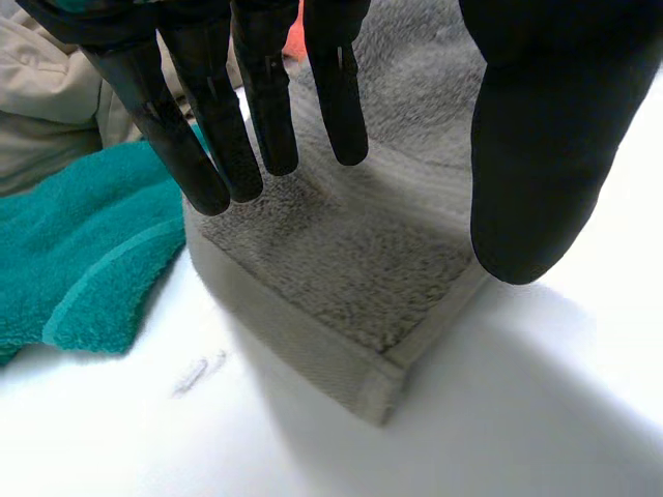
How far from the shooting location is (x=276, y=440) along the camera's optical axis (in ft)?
0.466

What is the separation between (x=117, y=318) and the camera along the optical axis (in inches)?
7.62

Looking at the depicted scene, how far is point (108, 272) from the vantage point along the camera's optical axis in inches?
8.02

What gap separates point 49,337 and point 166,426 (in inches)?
3.40

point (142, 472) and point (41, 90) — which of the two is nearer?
point (142, 472)

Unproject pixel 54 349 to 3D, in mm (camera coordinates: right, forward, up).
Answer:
(-146, 211, -51)

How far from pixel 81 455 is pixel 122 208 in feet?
0.500

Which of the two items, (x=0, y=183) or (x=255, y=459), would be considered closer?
(x=255, y=459)

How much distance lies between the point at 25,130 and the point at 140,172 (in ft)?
0.461

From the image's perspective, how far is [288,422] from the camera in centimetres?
14.5

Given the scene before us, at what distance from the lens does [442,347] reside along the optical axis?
139 mm

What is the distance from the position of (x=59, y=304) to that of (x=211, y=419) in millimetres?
105

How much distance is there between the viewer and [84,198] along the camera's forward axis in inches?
11.11

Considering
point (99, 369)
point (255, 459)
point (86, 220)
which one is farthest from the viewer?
point (86, 220)

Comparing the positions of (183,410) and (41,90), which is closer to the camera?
(183,410)

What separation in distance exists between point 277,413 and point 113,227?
164 mm

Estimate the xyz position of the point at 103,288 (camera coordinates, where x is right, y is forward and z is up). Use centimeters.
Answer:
(-11.3, 19.9, -1.8)

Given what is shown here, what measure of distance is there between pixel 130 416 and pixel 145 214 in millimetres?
129

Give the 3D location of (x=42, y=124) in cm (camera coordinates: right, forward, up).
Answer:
(-25.5, 35.4, 11.2)

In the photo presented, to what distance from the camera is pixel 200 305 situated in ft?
0.642

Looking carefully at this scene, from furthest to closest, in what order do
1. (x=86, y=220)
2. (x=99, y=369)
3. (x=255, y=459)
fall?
(x=86, y=220) → (x=99, y=369) → (x=255, y=459)

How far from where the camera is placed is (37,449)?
0.173 m

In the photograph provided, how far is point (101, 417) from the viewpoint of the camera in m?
0.173
